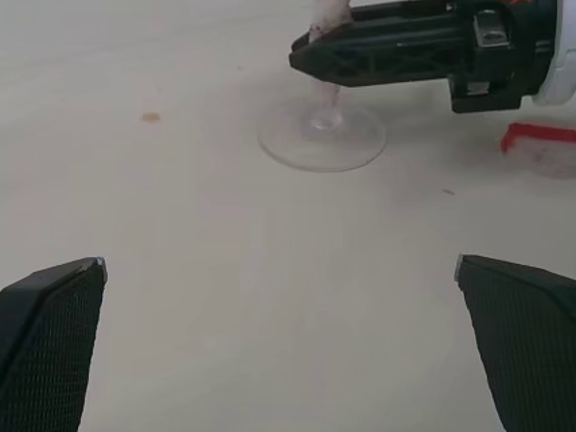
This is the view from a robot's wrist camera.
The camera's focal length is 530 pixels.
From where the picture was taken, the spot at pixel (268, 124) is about 29 centimeters away.
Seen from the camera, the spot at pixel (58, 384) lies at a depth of 7 centimeters.
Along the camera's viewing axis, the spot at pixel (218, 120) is 29 centimeters out.
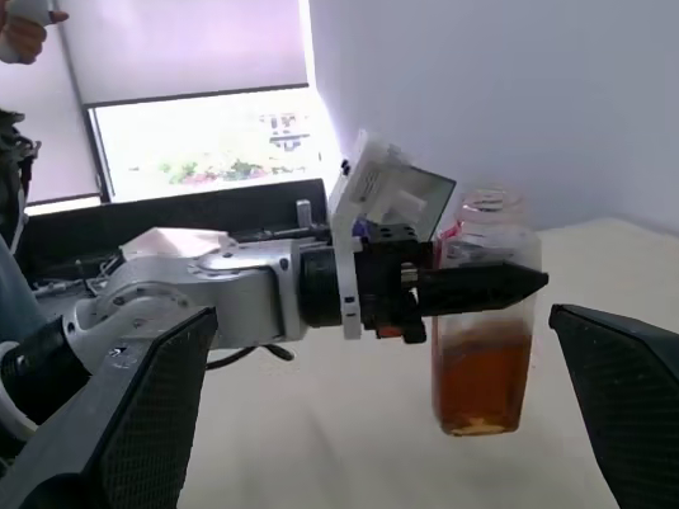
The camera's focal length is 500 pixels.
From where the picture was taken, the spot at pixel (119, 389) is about 7 centimeters away.
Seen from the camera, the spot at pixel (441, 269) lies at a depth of 27 centimeters.
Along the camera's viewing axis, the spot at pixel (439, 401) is 33 centimeters out.
